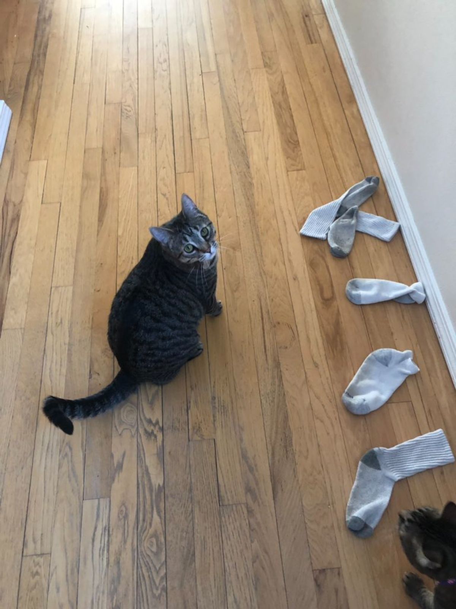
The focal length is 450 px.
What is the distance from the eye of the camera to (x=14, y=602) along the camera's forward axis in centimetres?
129

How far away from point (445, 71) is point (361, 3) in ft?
2.80

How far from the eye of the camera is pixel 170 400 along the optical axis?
1549 mm

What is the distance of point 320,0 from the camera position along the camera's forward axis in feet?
8.23

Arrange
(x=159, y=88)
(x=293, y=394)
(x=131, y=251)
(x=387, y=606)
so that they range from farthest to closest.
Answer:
(x=159, y=88), (x=131, y=251), (x=293, y=394), (x=387, y=606)

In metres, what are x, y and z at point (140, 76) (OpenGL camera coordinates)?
(-0.45, 1.18, -2.31)

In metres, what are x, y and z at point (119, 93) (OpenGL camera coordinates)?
(-0.55, 1.07, -2.27)

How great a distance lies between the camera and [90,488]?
142 centimetres

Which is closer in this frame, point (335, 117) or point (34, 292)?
point (34, 292)

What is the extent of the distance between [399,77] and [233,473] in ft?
5.32

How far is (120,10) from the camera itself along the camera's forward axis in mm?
2561

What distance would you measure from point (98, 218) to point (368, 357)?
4.08 feet

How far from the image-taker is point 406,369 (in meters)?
1.54

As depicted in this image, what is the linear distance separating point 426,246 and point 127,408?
1250 millimetres

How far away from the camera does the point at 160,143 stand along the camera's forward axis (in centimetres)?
210

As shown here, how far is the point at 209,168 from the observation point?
202 cm

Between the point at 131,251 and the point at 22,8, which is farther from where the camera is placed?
the point at 22,8

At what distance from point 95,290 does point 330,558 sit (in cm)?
124

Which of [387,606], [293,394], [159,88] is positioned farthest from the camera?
[159,88]

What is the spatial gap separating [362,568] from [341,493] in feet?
0.67

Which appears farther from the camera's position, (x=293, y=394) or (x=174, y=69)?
(x=174, y=69)

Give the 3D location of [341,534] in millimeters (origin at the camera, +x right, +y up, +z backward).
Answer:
(339, -685, -1331)

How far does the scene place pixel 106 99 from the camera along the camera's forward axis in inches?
88.7
